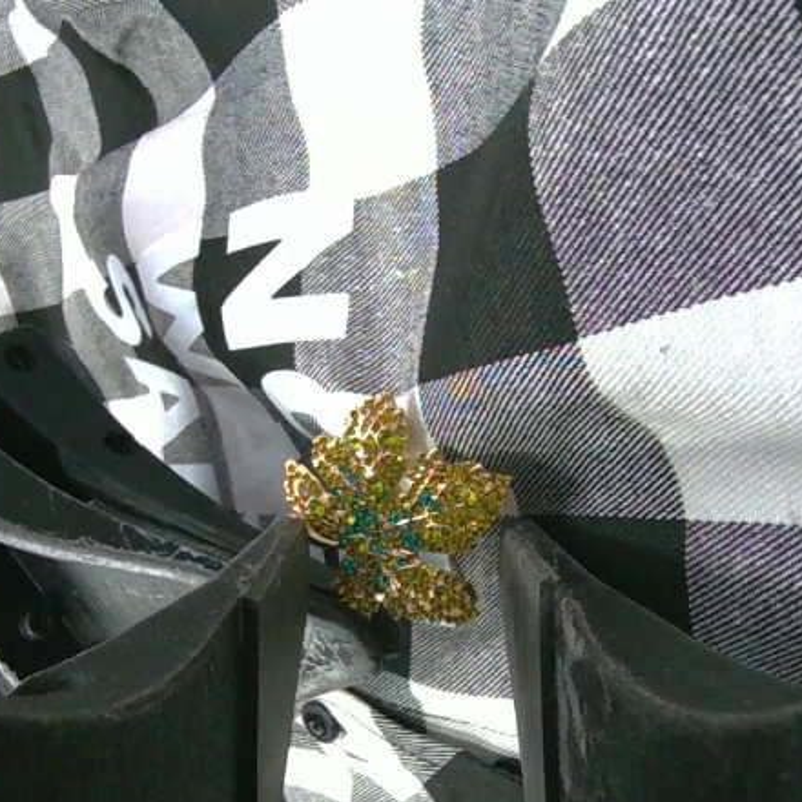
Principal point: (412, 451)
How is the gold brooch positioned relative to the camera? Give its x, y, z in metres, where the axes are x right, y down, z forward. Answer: (-0.004, 0.011, 0.145)
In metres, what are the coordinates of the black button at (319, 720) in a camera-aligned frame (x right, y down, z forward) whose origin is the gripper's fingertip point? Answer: (-0.024, 0.059, 0.067)
